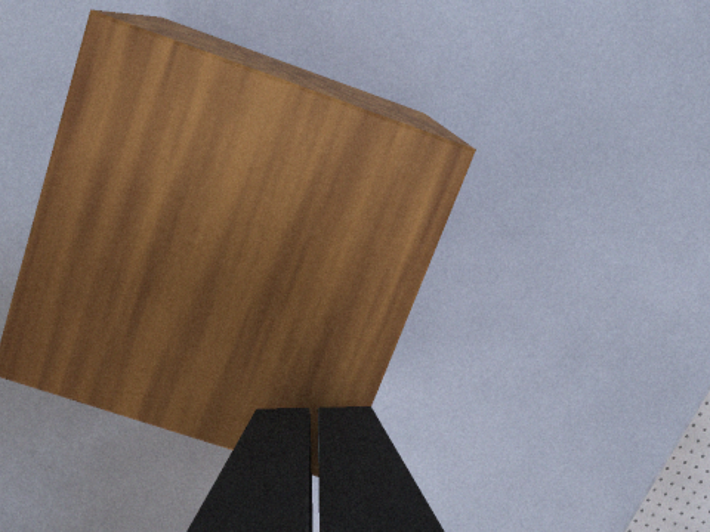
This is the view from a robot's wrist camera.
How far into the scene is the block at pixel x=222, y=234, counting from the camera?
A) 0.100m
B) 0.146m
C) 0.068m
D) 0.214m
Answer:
A
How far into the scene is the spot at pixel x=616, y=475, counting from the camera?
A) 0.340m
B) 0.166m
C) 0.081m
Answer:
B
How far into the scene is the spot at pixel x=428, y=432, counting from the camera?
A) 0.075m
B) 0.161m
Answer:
B
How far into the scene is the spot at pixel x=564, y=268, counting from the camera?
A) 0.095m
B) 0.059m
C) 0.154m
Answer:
C
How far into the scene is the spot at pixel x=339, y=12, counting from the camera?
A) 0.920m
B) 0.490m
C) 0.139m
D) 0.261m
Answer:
C
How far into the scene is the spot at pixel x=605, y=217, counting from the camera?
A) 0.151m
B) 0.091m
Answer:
A
